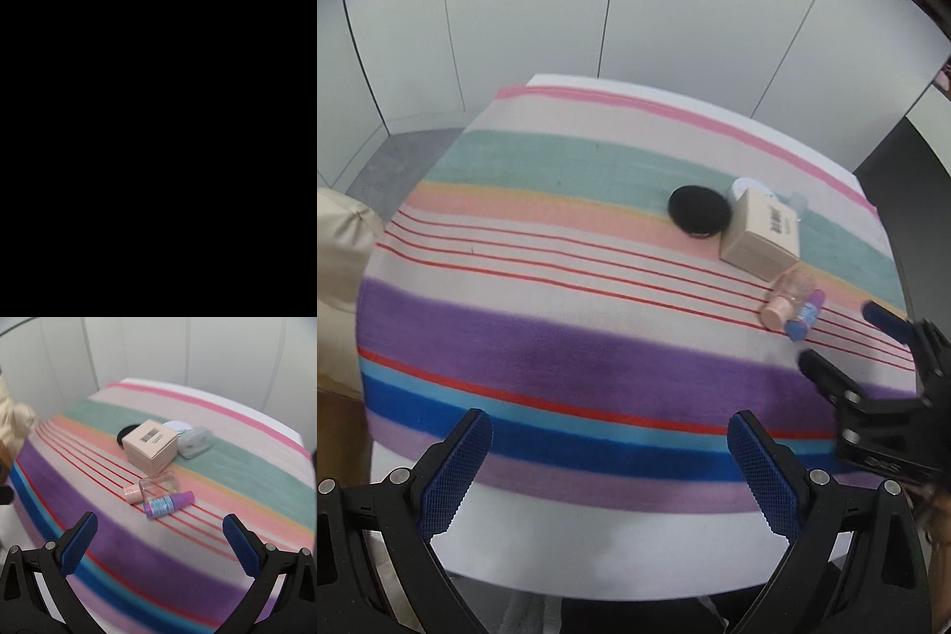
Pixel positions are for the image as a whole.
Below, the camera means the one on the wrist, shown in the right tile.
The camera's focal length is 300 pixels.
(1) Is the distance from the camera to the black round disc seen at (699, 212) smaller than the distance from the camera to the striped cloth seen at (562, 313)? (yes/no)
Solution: No.
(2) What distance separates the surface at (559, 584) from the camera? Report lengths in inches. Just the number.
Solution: 5.3
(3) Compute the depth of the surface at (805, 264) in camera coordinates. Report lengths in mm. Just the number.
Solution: 261
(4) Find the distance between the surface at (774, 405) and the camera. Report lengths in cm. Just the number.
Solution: 20.5
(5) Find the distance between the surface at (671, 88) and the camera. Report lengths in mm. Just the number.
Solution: 683
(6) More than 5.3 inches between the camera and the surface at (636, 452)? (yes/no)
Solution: Yes.
